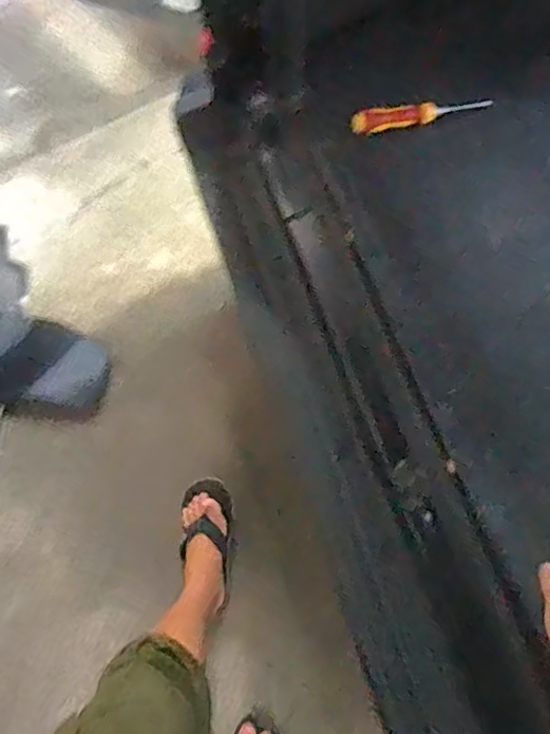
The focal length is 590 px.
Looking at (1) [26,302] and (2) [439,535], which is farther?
(1) [26,302]

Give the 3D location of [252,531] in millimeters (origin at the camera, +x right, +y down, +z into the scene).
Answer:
(-47, 369, 1378)

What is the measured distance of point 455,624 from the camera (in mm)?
758

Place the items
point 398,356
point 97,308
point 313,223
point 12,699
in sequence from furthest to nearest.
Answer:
1. point 97,308
2. point 12,699
3. point 313,223
4. point 398,356

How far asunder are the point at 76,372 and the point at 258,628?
0.711 meters

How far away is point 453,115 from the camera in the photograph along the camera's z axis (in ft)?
2.752

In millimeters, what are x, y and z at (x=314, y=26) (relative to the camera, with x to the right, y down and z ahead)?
(55, -474, 791)

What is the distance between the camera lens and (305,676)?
129.4cm

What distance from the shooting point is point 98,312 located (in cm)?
149.1

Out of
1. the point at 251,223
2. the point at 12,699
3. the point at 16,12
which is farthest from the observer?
the point at 16,12

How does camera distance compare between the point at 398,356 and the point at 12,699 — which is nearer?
the point at 398,356

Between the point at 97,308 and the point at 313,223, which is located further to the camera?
the point at 97,308

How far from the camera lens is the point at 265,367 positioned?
1411mm

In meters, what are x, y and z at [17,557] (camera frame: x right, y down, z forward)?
(-0.547, 0.401, 1.337)

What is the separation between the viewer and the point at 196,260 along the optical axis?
1529 mm

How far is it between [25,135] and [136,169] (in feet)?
1.148

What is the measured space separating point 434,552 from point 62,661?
888mm

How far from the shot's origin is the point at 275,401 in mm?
1408

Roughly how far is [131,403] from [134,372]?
78 millimetres

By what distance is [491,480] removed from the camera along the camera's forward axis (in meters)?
0.721

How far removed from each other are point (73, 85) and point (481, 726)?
1.746m

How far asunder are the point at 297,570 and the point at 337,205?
848 millimetres

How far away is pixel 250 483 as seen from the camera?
1.394 m
